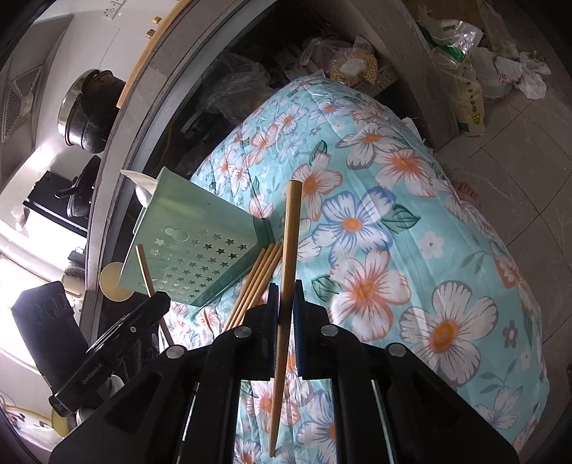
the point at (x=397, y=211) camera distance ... 14.7 cm.
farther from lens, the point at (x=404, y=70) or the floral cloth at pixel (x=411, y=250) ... The point at (x=404, y=70).
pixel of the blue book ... No blue book visible.
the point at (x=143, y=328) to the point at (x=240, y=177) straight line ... 27.0 cm.
